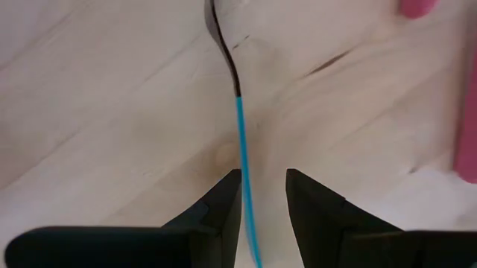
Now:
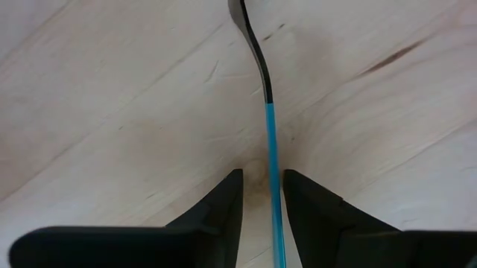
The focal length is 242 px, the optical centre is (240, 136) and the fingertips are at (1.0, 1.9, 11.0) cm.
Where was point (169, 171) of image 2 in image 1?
[158, 155]
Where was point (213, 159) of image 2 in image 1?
[195, 143]
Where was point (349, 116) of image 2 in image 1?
[301, 106]
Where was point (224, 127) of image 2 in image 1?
[203, 117]
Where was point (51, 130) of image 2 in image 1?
[52, 122]
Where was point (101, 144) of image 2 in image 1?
[98, 134]
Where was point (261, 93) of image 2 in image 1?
[232, 89]
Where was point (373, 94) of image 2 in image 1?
[317, 90]
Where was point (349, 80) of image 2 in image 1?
[298, 78]
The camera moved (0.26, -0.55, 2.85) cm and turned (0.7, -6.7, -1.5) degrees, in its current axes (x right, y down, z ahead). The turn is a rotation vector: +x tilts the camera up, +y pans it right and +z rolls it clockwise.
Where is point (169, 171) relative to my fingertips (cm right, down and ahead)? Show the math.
In image 1: (158, 155)
Lens distortion: small
With the camera's turn undone = (158, 155) rotated by (-0.7, 6.7, 1.5) degrees = (188, 156)
Disparity in x = 188 - 169 = 19 px
Pixels from centre = 188 - 240 = -52 px
Depth = (focal length × move right - pixels from centre × move ahead) / disparity = (242 × 0.26 - (-52) × 2.85) / 19 = (62.92 - (-148.2)) / 19 = 211.12 / 19 = 11.1 cm
Right of the camera = (x - centre x) × depth / focal length = (169 - 240) × 11.1 / 242 = -3.3 cm
Down from the camera = (y - centre y) × depth / focal length = (171 - 136) × 11.1 / 242 = 1.6 cm
From the fingertips = (right, down, depth) - fingertips = (-3.3, 1.6, 11.1) - (1.0, 1.9, 11.0) = (-4.3, -0.3, 0.1) cm
Would closing now pinch that exact spot? maybe
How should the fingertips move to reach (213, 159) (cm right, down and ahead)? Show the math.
In image 1: (195, 143)
Lens distortion: small
With the camera's turn undone = (195, 143) rotated by (-0.7, 6.7, 1.5) degrees = (224, 145)
Disparity in y = 145 - 159 = -14 px
Pixels from centre = 145 - 136 = 9 px
Depth = (focal length × move down - pixels from centre × move ahead) / disparity = (242 × (-0.55) - 9 × 2.85) / (-14) = (-133.1 - 25.65) / (-14) = -158.75 / (-14) = 11.3 cm
Right of the camera = (x - centre x) × depth / focal length = (213 - 240) × 11.3 / 242 = -1.3 cm
Down from the camera = (y - centre y) × depth / focal length = (159 - 136) × 11.3 / 242 = 1.1 cm
From the fingertips = (right, down, depth) - fingertips = (-1.3, 1.1, 11.3) - (1.0, 1.9, 11.0) = (-2.3, -0.8, 0.3) cm
Would closing now pinch that exact spot? maybe
